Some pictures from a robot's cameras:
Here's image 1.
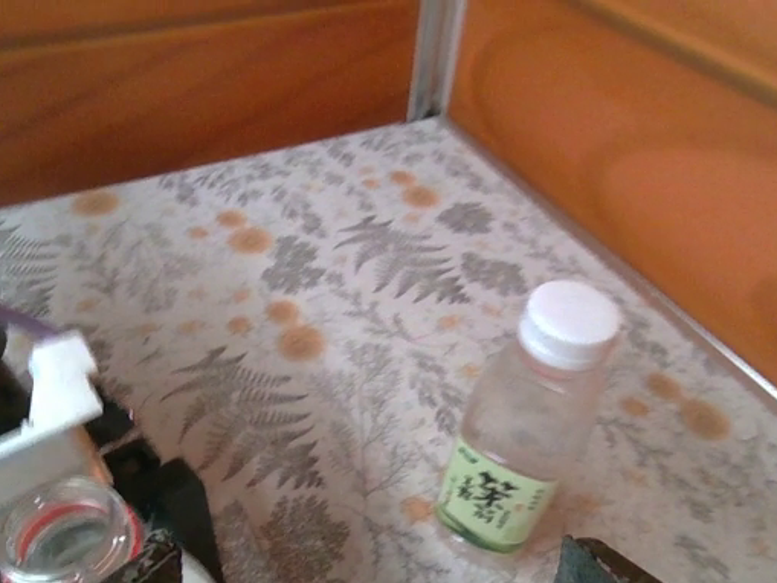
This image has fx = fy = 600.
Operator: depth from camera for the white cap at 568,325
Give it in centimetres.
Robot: about 24.2 cm
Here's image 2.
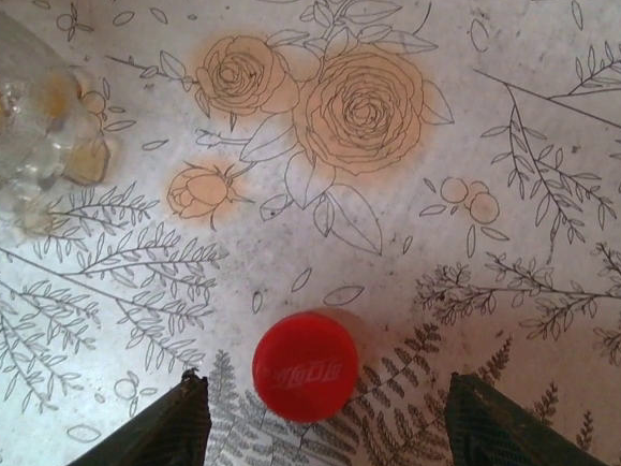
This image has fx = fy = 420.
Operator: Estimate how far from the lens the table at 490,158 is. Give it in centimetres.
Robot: about 12.7 cm
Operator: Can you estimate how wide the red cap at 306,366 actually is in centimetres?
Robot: about 2.9 cm
